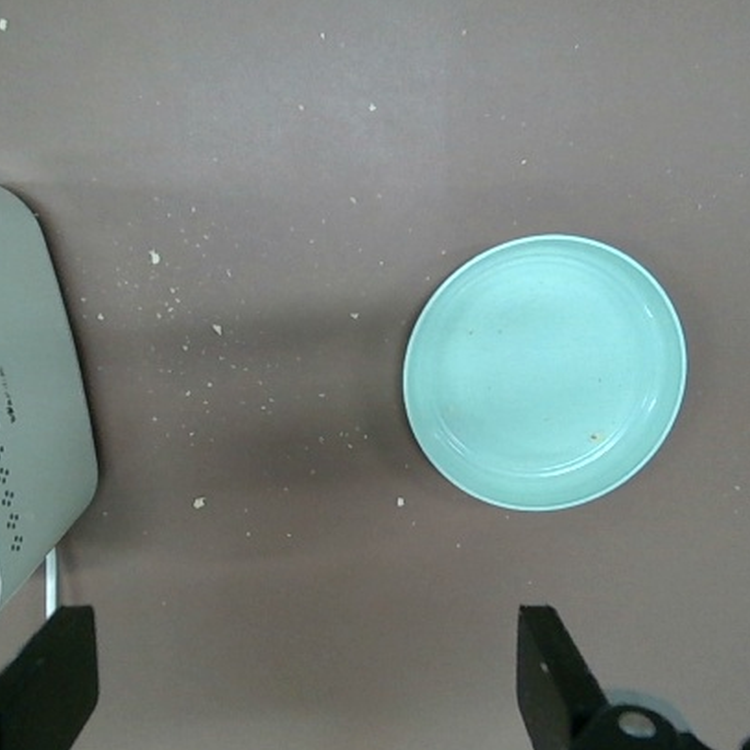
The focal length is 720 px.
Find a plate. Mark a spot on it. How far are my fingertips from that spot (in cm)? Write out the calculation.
Where the fingertips would meet: pixel (309, 620), depth ≈ 16.4 cm
Plate: pixel (546, 360), depth ≈ 51.3 cm
Forward = object depth - fingertip depth = 51.3 - 16.4 = 34.9 cm
Right of the fingertips ≈ 14.8 cm
Down from the fingertips ≈ -5.5 cm
Straight-line distance = √(forward² + right² + down²) = √(34.9² + 14.8² + (-5.5)²) = 38.3 cm
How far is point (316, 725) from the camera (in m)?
0.582
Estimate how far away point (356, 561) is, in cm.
55.1
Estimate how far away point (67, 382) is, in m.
0.474
